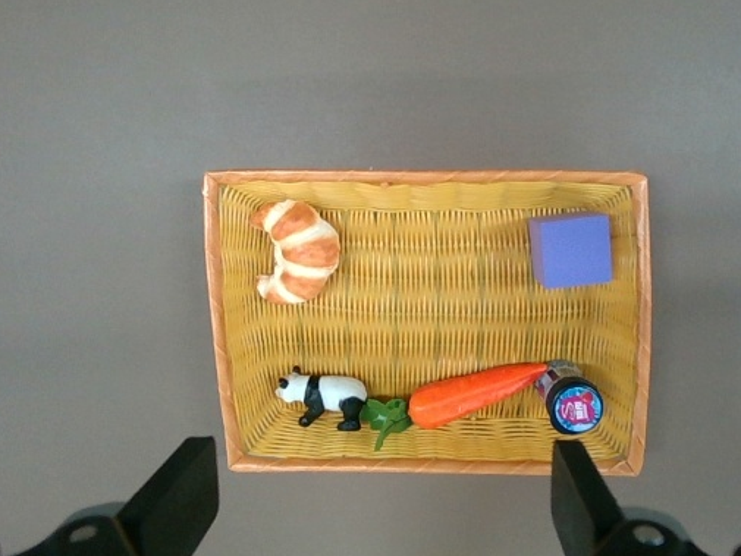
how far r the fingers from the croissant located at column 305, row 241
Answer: About 37.8 centimeters straight-line.
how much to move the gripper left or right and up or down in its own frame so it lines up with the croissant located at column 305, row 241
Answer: Move the gripper 9.5 centimeters to the left and 4.6 centimeters up.
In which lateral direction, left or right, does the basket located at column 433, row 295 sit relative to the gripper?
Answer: I'm going with right.
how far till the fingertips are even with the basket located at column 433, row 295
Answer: Close to 41.0 centimeters.
